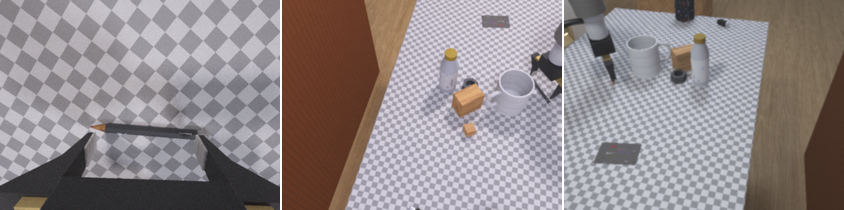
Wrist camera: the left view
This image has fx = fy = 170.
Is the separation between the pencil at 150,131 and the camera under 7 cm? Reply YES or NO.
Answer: NO
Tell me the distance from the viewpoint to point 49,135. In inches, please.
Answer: About 6.1 in
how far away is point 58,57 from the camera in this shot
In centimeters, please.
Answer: About 13.2 cm
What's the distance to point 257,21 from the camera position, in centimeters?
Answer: About 12.0 cm
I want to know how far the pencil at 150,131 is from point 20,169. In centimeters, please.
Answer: About 13.6 cm
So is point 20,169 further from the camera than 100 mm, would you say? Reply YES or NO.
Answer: YES
